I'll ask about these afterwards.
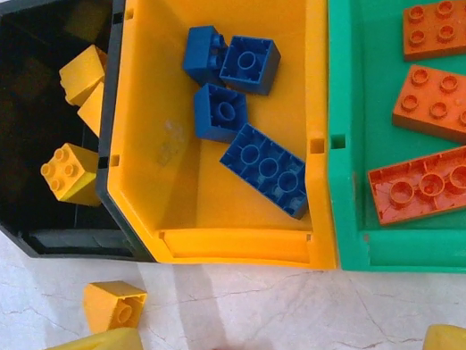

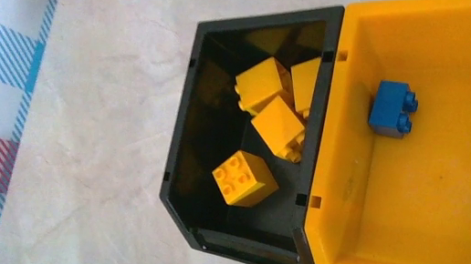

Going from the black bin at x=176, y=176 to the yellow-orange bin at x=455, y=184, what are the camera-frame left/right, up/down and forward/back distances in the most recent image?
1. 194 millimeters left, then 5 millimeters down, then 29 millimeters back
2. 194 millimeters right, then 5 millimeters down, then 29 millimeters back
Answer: 2
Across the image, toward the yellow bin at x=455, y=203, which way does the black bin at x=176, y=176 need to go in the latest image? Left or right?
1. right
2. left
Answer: 1
